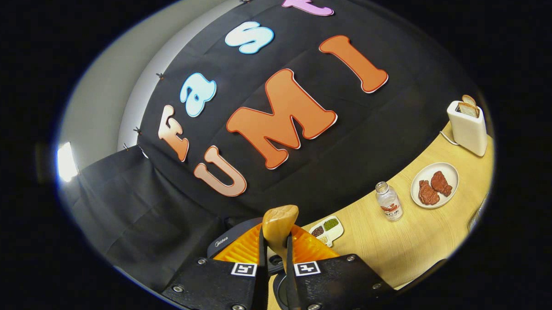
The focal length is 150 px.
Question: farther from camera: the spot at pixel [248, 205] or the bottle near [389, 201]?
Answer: The spot at pixel [248, 205].

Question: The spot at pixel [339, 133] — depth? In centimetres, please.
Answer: 51.4 centimetres.

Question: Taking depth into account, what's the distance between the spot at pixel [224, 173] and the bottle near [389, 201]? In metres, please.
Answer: 0.703 metres.

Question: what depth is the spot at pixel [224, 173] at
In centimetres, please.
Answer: 70.3 centimetres.

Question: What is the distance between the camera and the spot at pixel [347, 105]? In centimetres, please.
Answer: 46.9 centimetres.

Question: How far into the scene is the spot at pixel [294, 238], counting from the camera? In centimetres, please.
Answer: 10.6 centimetres.

